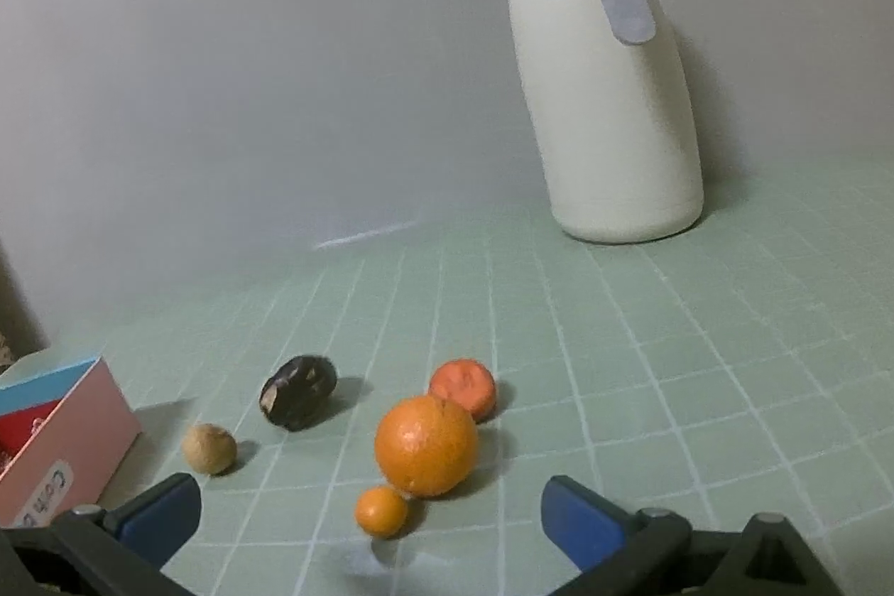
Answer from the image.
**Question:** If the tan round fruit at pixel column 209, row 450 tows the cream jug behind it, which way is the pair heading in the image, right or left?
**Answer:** left

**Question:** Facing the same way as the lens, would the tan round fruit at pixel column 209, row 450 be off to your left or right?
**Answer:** left

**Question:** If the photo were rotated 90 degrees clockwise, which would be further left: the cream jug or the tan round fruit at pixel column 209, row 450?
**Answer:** the tan round fruit

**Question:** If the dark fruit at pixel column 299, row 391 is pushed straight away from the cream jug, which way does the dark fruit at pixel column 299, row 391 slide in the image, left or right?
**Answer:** left

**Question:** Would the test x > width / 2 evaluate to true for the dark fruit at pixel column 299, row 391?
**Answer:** no

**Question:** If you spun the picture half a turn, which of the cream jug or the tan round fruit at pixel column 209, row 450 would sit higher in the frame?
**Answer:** the tan round fruit

